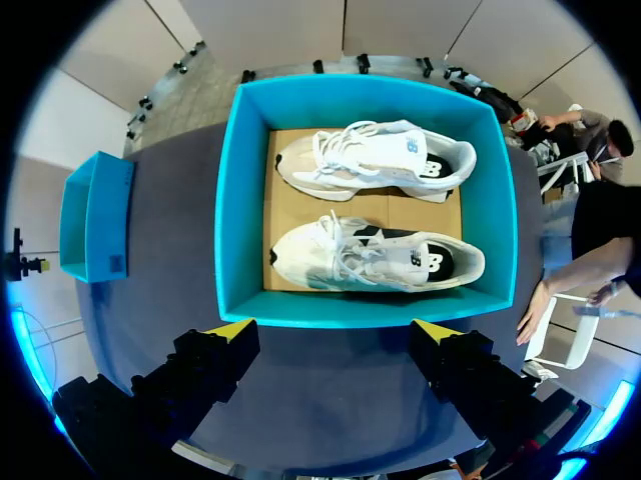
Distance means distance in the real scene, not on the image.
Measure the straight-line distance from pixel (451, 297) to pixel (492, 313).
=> approx. 202 mm
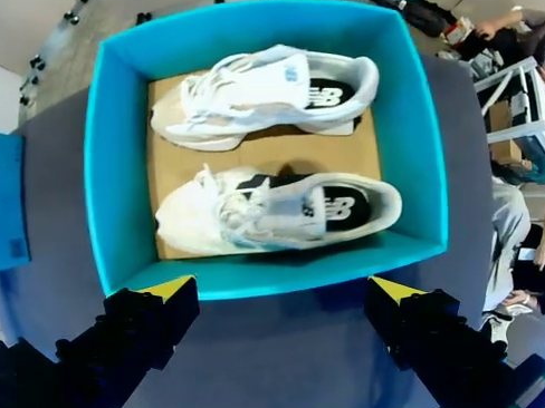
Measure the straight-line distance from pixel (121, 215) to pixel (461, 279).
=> approx. 600 mm
